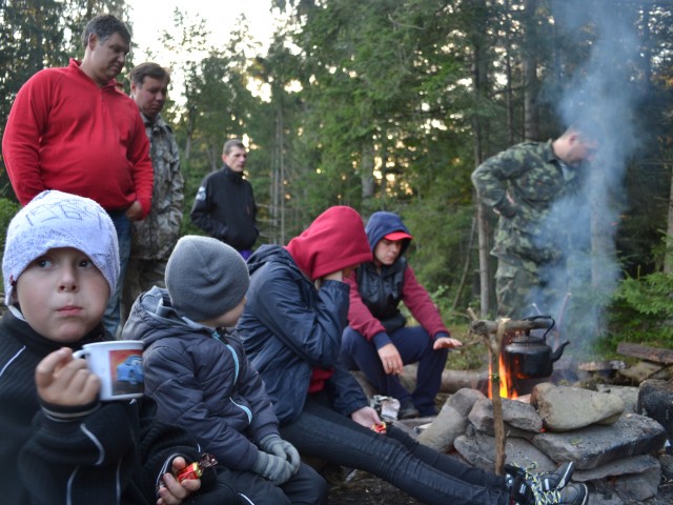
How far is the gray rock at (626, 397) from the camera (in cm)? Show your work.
Opposite edges: (597, 388), (639, 391)
True span ≈ 30.9 cm
Span in the image = √((639 − 597)² + (391 − 388)²) = 42 px
Focal length ≈ 680 px
Distance from the camera = focal length × true span / span in the image = 680 × 30.9 / 42 = 500.3 cm
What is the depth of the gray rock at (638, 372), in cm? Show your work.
Opposite edges: (619, 374), (662, 365)
True span ≈ 37.1 cm
Span in the image = √((662 − 619)² + (374 − 365)²) = 44 px
Distance from the camera = focal length × true span / span in the image = 680 × 37.1 / 44 = 573.4 cm
